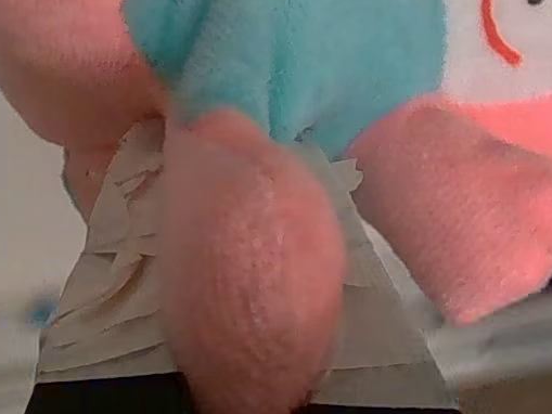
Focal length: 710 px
Q1. If I drew a straight line from point 419,21 to point 409,83, how long would it be? Use m. Reply in plain English.
A1. A straight line from point 419,21 to point 409,83 would be 0.013 meters long.

Q2. Distance of point 375,129 relative to point 8,216? Use m. Reply in plain English.
A2. The segment joining point 8,216 and point 375,129 has a length of 0.287 meters.

Q3. Where along the depth axis is point 521,50, counting from the camera? Use m. Reply in plain English.
A3. Along the camera's viewing axis, point 521,50 is 0.160 meters out.

Q4. What depth does the camera see point 409,83 at? Use m. Reply in plain English.
A4. The distance from the camera to point 409,83 is 0.151 meters.

Q5. Which of the two, point 8,216 or point 375,129, is further from the camera? Reply in plain English.
A5. Out of point 8,216 and point 375,129, the one further from the camera is point 8,216.

